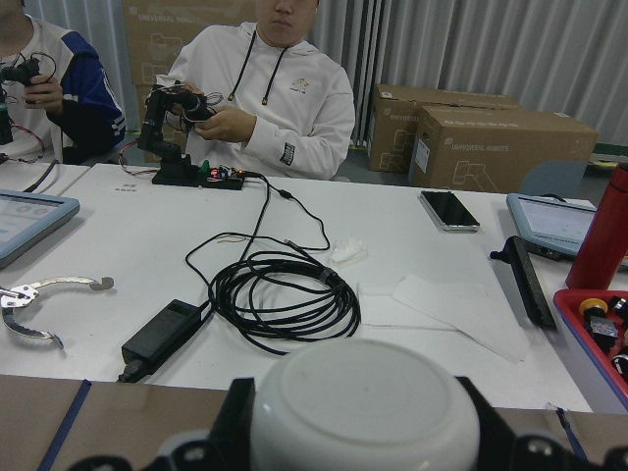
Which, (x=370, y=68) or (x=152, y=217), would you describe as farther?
(x=370, y=68)

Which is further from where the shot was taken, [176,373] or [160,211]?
[160,211]

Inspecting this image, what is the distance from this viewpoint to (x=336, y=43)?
3027 millimetres

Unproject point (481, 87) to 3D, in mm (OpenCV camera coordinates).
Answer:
(1142, -1022, 3154)

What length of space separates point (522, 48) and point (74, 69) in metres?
2.78

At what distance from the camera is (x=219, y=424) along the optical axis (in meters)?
0.12

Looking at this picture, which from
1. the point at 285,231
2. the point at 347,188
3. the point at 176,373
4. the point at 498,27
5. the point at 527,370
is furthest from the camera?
the point at 498,27

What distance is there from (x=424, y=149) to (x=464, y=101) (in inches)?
20.70

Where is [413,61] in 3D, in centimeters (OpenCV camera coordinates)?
(65.6, -117.4, 307.1)

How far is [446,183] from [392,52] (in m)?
1.07

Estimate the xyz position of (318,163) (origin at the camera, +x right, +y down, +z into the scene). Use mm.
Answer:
(6, -202, 1274)

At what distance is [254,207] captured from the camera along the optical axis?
951mm

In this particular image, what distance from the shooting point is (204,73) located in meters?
1.29

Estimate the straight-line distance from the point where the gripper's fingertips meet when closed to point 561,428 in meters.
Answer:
0.39

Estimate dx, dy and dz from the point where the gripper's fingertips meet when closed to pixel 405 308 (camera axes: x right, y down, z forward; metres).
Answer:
(0.127, 0.056, 0.548)

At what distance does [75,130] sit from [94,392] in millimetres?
1058

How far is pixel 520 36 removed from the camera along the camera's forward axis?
2.99 meters

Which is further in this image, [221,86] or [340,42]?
[340,42]

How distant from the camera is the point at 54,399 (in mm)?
436

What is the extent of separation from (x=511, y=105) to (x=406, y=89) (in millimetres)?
673

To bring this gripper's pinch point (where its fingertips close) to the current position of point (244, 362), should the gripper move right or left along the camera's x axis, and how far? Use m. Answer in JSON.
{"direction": "left", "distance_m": 0.105}

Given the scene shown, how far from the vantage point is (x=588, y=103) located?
3.19m

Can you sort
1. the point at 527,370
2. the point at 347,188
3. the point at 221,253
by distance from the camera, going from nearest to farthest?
the point at 527,370 → the point at 221,253 → the point at 347,188

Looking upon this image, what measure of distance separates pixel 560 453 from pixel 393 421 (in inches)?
1.53

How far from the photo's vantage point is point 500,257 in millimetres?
838

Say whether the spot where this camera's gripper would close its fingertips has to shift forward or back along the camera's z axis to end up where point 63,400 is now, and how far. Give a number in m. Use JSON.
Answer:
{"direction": "forward", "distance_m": 0.276}

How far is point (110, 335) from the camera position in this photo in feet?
2.03
